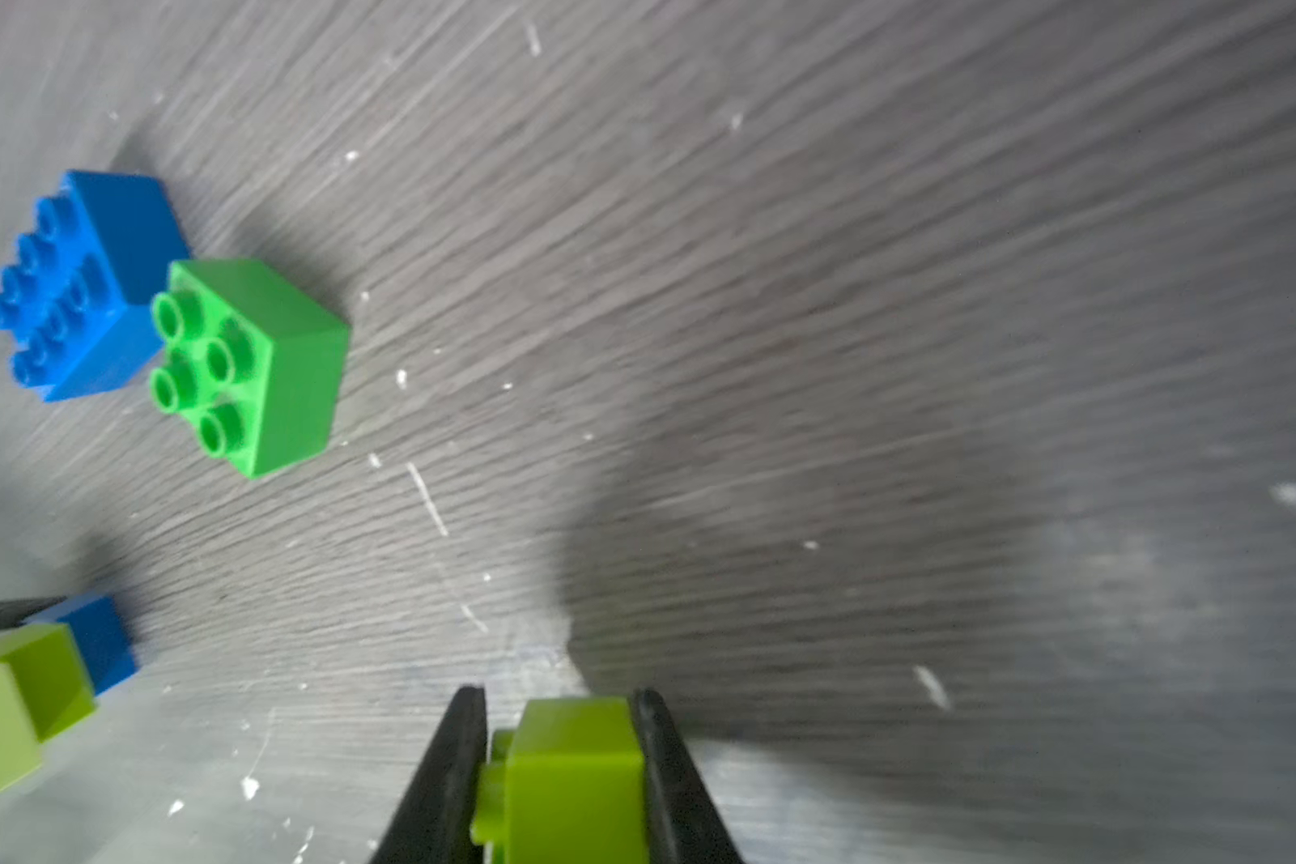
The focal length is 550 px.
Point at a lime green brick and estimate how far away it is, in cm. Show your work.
Position in the image: (247, 376)
Endpoints: (166, 350), (338, 386)
Size in pixels = √((338 − 166)² + (386 − 350)²) = 176 px
Physical size ≈ 3.7 cm
Distance = focal length × physical size / size in pixels = 550 × 3.7 / 176 = 11.6 cm
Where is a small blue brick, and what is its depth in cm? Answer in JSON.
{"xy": [101, 248], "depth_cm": 12.3}
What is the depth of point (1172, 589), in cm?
6.3
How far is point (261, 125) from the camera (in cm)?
11.5
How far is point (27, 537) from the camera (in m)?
0.249
